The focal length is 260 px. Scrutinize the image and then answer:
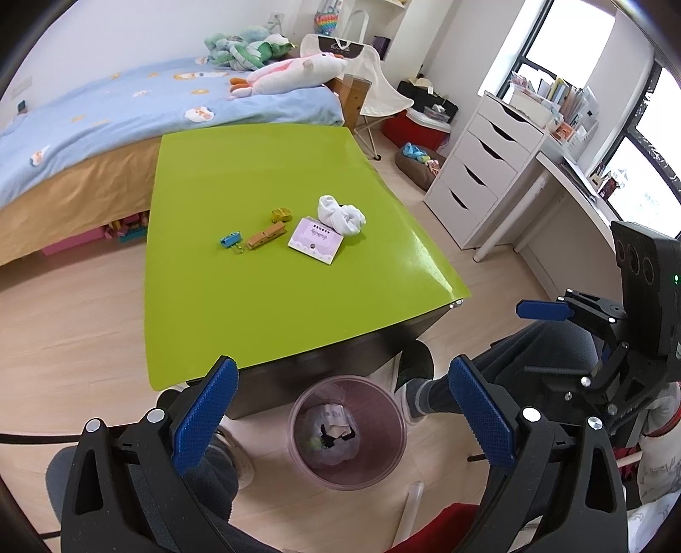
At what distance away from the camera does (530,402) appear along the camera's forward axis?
264mm

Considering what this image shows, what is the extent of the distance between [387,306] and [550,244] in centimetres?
142.1

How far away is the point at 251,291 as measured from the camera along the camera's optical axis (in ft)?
0.97

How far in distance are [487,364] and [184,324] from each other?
444 mm

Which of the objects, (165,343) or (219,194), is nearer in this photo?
(165,343)

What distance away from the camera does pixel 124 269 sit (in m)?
0.62

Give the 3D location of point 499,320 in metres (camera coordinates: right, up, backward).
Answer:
(0.661, -0.138, -0.964)

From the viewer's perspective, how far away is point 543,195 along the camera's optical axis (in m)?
0.95

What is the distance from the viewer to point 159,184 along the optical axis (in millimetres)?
356

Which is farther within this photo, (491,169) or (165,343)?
(491,169)

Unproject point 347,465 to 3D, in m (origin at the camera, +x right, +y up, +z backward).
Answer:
(0.007, -0.388, -0.479)

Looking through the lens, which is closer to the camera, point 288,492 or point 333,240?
point 333,240

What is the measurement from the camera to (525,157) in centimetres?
72.4

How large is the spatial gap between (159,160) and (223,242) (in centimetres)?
31.1

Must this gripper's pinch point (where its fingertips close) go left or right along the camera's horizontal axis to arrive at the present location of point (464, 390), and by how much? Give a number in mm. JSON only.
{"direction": "right", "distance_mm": 49}

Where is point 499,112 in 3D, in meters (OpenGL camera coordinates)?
(0.632, 0.713, -0.744)

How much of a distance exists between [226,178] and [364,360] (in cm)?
41.1

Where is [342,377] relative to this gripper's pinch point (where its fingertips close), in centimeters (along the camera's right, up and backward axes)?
(-0.2, -12.0, -30.9)

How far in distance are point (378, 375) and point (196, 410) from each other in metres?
0.66

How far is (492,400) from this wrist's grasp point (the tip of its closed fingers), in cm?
7.7

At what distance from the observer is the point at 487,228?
3.435 feet

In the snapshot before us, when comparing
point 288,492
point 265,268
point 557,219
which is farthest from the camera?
point 557,219

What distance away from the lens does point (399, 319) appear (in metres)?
0.33

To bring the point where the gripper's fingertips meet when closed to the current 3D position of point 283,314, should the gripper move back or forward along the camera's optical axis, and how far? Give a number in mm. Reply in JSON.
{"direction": "forward", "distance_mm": 159}

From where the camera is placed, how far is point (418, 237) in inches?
17.79

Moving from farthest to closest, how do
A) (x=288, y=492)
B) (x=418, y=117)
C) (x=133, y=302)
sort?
1. (x=418, y=117)
2. (x=133, y=302)
3. (x=288, y=492)

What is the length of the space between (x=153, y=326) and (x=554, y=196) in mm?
1636
